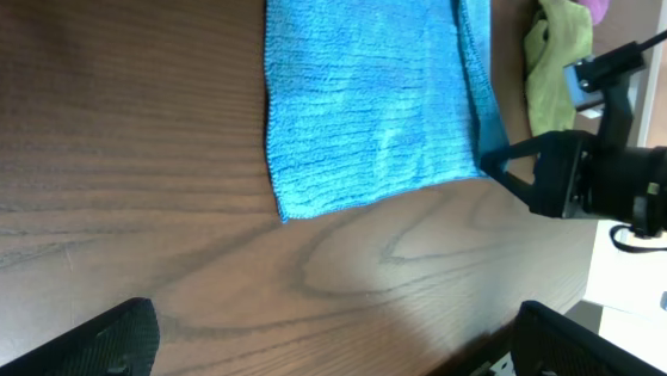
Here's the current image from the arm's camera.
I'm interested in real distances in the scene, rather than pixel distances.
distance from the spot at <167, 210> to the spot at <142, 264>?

around 2.8 cm

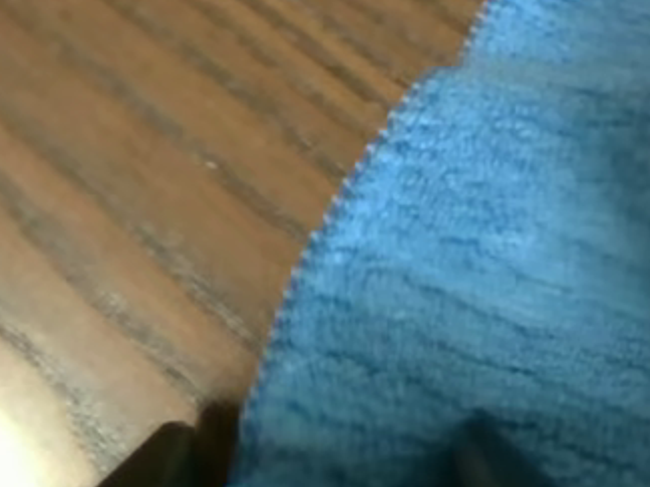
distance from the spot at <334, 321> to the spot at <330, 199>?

around 2.0 cm

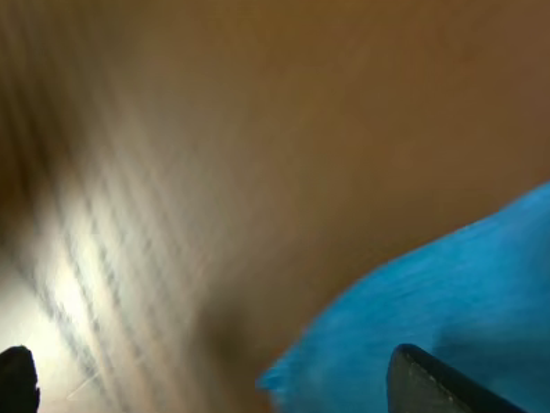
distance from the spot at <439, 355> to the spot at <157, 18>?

around 14.1 cm

